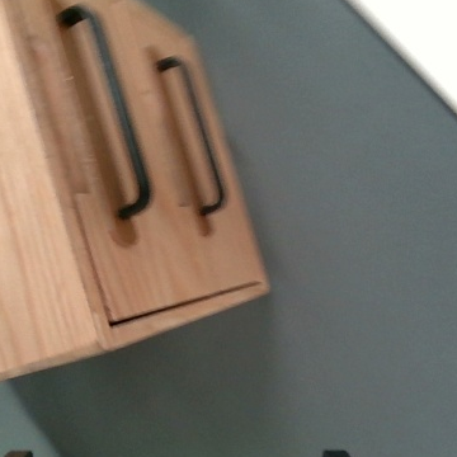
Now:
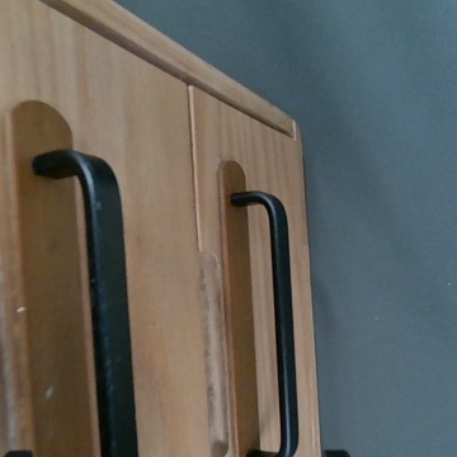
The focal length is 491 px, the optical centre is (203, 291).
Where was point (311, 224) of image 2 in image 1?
[216, 99]
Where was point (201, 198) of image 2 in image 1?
[140, 60]
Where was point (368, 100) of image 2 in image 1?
[232, 10]
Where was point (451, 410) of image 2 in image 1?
[325, 185]
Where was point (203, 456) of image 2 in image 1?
[173, 195]
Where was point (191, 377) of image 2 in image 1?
[156, 150]
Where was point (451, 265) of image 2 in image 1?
[303, 96]
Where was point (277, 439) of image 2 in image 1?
[220, 214]
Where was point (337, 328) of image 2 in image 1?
[247, 160]
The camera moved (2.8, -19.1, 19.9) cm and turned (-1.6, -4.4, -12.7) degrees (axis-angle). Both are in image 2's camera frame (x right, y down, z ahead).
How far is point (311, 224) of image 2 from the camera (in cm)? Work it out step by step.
In image 1: (216, 99)
Lens distortion: small
Without the rotation = (216, 99) rotated by (1.6, 4.4, 12.7) degrees = (298, 93)
Shift in y = 93 - 224 = -131 px
Pixels from centre = 93 - 291 = -198 px
Depth = (focal length * move down - pixels from centre * move ahead) / shift = (491 * (-19.1) - (-198) * 19.9) / (-131) = (-9378.1 - (-3940.2)) / (-131) = -5437.9 / (-131) = 41.5 cm
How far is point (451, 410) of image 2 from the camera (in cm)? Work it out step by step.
In image 1: (325, 185)
Lens distortion: small
Without the rotation = (325, 185) rotated by (1.6, 4.4, 12.7) degrees = (389, 203)
Shift in y = 203 - 410 = -207 px
Pixels from centre = 203 - 291 = -88 px
Depth = (focal length * move down - pixels from centre * move ahead) / shift = (491 * (-19.1) - (-88) * 19.9) / (-207) = (-9378.1 - (-1751.2)) / (-207) = -7626.9 / (-207) = 36.8 cm
